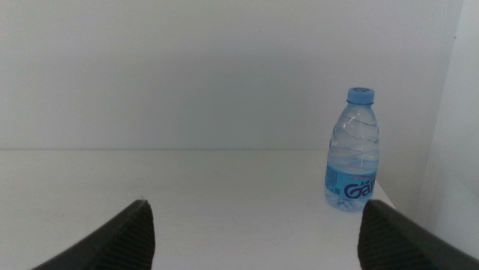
left or right of the jaws: the bottle
Answer in a sentence.

The answer is right.

